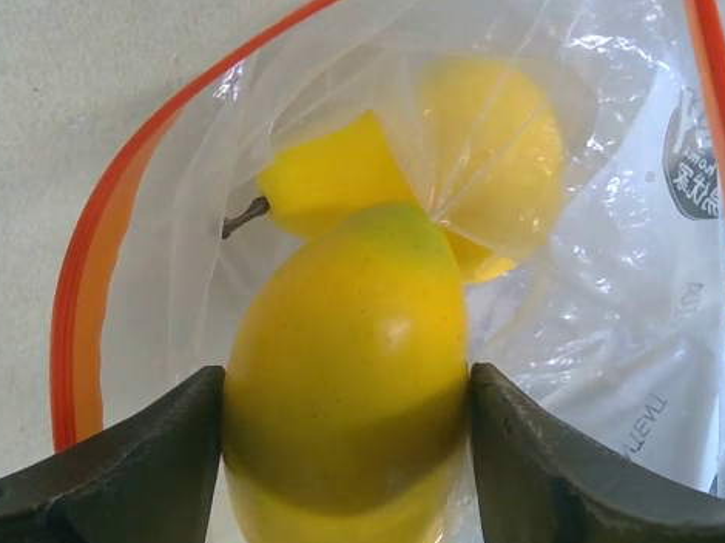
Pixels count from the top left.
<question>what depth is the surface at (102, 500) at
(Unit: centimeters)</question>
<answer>About 7.9 centimeters from the camera.</answer>
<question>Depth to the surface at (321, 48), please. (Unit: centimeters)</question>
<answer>Its depth is about 20.2 centimeters.</answer>
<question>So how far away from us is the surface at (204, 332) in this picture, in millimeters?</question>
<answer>225 millimeters, roughly.</answer>
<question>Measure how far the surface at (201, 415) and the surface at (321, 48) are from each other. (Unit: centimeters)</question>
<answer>About 13.2 centimeters apart.</answer>
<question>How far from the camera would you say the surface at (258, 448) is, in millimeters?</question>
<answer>Estimated at 129 millimeters.</answer>
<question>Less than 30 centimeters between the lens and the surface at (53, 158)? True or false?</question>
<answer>True</answer>
